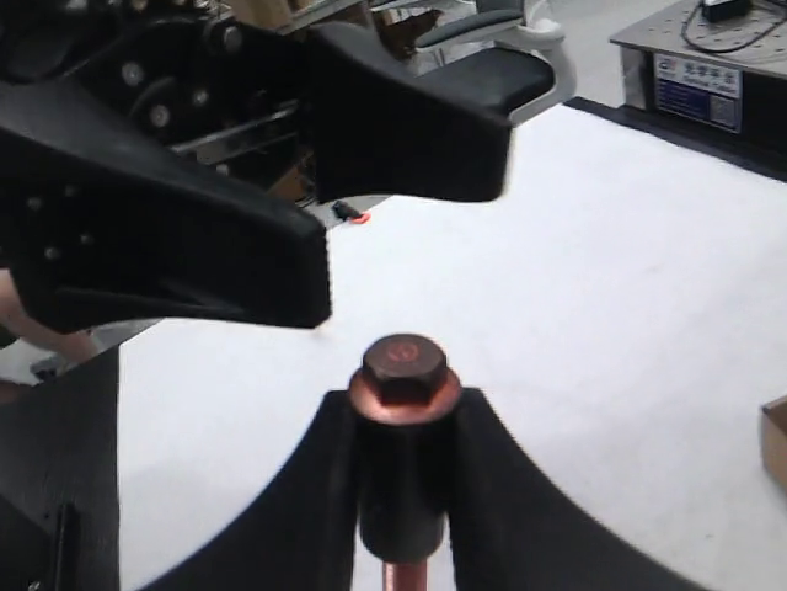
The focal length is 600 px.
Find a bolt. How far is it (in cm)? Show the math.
Pixel: (406, 366)
Endpoints: (362, 369), (448, 369)
Apparent span = 448 − 362 = 86 px
True span ≈ 1.5 cm
Depth = focal length × true span ÷ apparent span = 600 × 1.5 ÷ 86 = 10.5 cm
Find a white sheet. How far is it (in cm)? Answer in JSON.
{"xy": [610, 298], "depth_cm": 48.4}
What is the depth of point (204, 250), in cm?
11.9
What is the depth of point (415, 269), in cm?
60.0
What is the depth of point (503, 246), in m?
0.58
